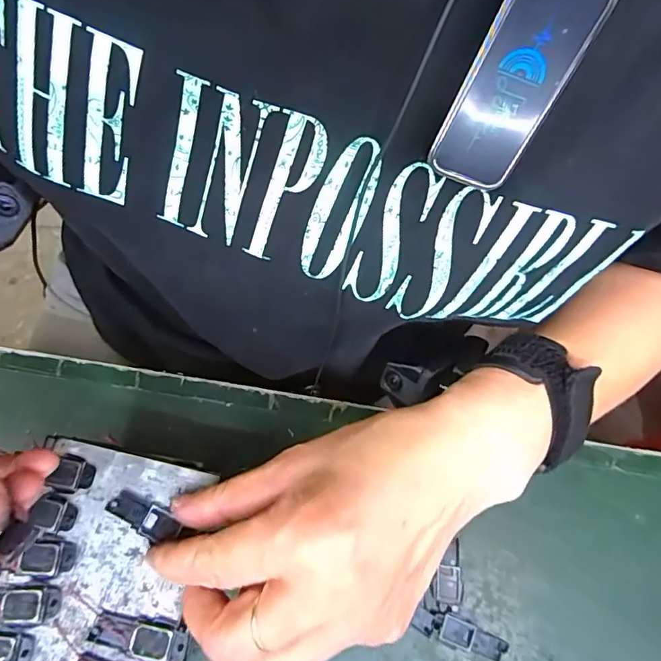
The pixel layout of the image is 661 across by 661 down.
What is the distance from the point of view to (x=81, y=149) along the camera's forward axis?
17.6 cm

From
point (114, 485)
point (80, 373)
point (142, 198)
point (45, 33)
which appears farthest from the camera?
point (80, 373)

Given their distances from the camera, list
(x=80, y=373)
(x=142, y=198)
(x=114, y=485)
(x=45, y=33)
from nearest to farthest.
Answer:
1. (x=45, y=33)
2. (x=142, y=198)
3. (x=114, y=485)
4. (x=80, y=373)

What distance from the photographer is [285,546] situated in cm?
17.2

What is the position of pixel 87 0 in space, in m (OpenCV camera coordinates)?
(-0.076, -0.104, 0.145)

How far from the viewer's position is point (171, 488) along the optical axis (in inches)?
9.07

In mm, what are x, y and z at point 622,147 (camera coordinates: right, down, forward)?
(95, -60, 166)

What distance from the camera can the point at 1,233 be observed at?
0.21 m

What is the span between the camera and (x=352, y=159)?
0.17 metres

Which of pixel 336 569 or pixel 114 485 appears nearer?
pixel 336 569

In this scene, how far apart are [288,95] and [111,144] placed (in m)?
0.07

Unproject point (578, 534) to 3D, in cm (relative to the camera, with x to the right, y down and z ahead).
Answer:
(14.3, 11.8, 30.1)

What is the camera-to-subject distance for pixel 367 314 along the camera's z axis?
213 millimetres

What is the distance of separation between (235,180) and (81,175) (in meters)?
0.06

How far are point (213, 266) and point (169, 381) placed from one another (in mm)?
120

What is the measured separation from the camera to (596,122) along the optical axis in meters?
0.16

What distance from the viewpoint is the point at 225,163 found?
179mm

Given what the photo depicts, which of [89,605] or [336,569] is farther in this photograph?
[89,605]

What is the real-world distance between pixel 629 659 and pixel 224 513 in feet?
0.78

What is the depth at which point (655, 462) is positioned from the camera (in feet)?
1.05

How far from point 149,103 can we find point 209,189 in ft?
0.12

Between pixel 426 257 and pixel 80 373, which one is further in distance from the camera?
pixel 80 373
